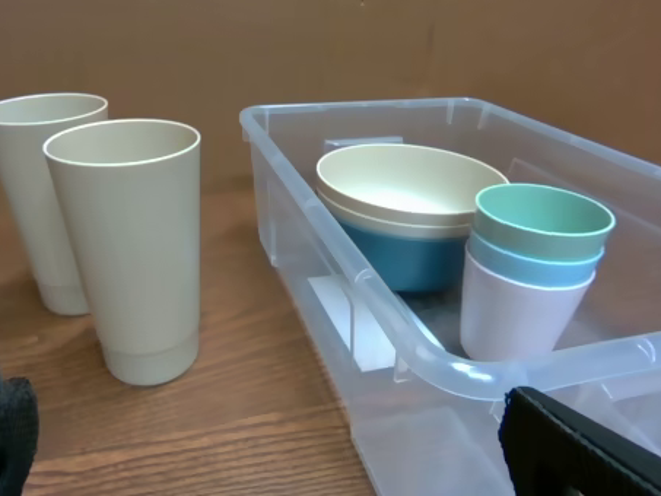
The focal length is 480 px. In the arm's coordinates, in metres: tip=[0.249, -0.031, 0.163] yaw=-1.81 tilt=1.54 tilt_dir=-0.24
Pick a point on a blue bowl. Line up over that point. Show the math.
Blue bowl: at (539, 272)
Where the gripper would land: below the picture
Offset right in the picture: about 0.158 m
Offset up in the picture: about 0.166 m
Picture right, in the arm's axes = (cos(yaw), sin(yaw)) = (cos(-1.81), sin(-1.81)) = (-0.237, -0.972)
Picture up, in the arm's axes = (-sin(yaw), cos(yaw)) = (0.972, -0.237)
Move = offset right * picture right + offset up * picture up = 0.158 * (-0.237, -0.972) + 0.166 * (0.972, -0.237) = (0.124, -0.193) m
Target = tip + move = (0.249, -0.031) + (0.124, -0.193) = (0.373, -0.224) m
Distance to move = sqrt(0.124^2 + (-0.193)^2) = 0.229 m
Lined up before the move (within 0.02 m)? 0.229 >= 0.02, so no
